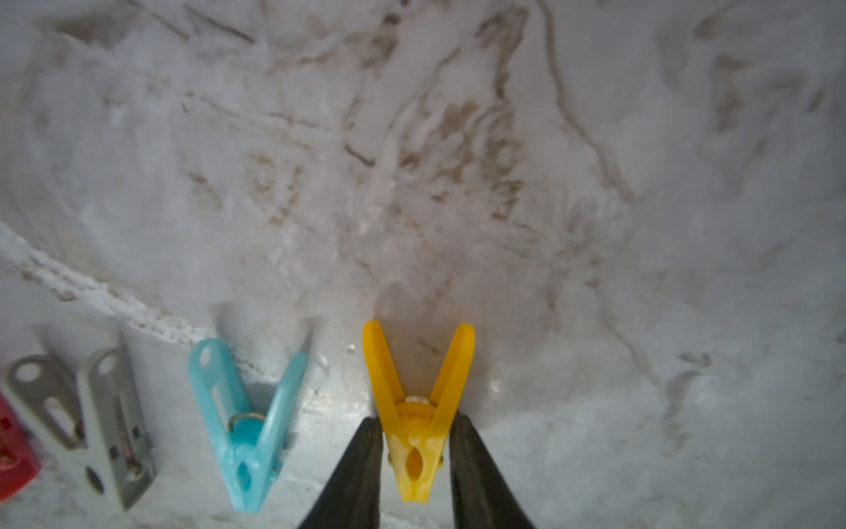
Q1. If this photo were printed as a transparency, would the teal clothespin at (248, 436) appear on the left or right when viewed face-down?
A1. right

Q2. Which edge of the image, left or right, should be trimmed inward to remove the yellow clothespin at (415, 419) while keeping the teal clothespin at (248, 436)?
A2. right

